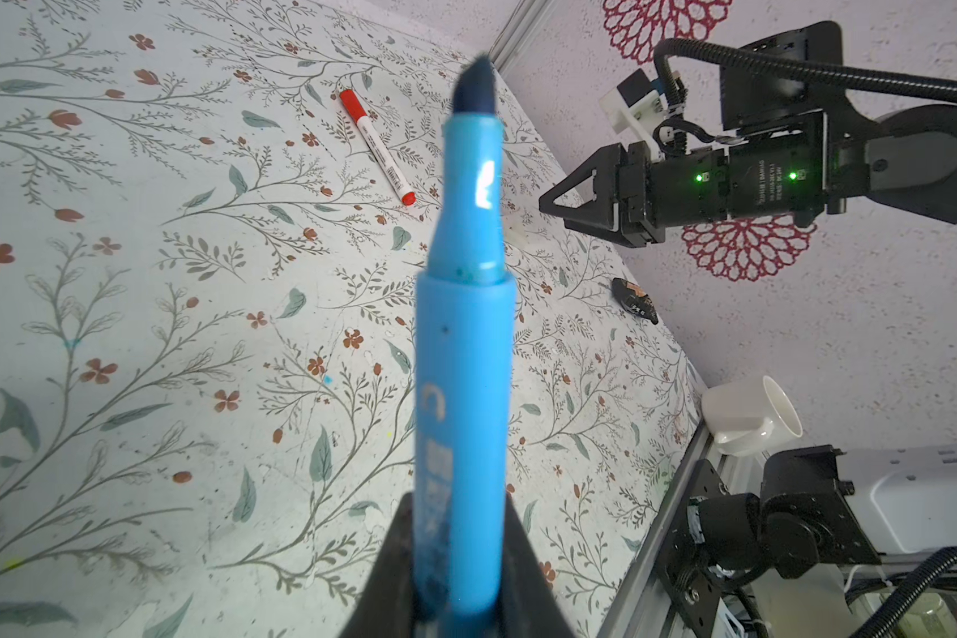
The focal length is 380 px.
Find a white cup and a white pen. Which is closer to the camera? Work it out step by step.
White cup: pixel (748, 412), depth ~ 50.8 cm
White pen: pixel (360, 118), depth ~ 42.0 cm
Depths: 42.0 < 50.8
Answer: white pen
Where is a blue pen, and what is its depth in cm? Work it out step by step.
Position in the image: (465, 285)
Opposite edges: (415, 343), (511, 348)
Apparent size = sqrt((511 - 415)**2 + (348 - 343)**2) = 96 px
Actual size ~ 1.4 cm
Distance = focal length * actual size / apparent size = 380 * 1.4 / 96 = 5.5 cm
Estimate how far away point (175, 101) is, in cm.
30.9
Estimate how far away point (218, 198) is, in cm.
29.0
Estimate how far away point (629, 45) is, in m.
0.657
